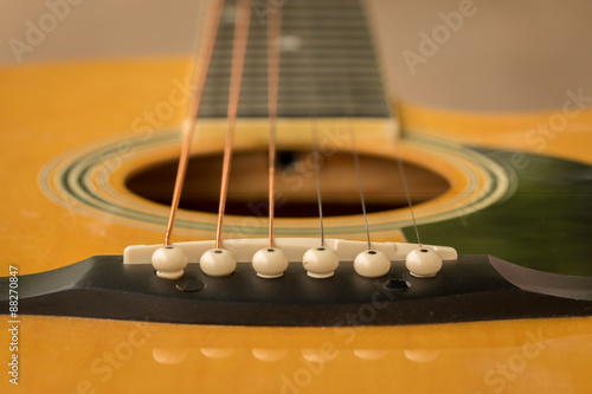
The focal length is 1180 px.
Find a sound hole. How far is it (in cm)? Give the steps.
Pixel: (289, 183)
Endpoints: (128, 183), (448, 186)
Size in the image = sqrt((448 - 128)^2 + (186 - 183)^2) = 320 px
Actual size ≈ 10.1 cm
Distance = focal length * actual size / size in the image = 1180 * 10.1 / 320 = 37.2 cm
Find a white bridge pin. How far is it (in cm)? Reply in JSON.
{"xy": [320, 262], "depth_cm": 25.3}
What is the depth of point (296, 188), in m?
0.38
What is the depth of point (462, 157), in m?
0.35
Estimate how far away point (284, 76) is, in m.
0.39
